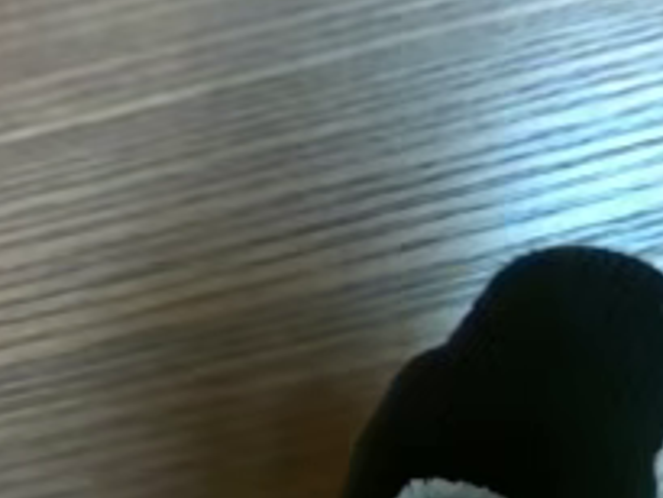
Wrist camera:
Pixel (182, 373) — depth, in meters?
Close to 0.21 meters.

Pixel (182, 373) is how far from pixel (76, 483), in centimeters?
About 3 centimeters.

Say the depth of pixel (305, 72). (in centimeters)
Depth: 21 centimeters.

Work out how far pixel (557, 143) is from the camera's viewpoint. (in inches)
Roughly 8 inches from the viewpoint.

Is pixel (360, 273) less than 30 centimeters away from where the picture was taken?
yes

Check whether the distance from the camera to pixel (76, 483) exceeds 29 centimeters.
no

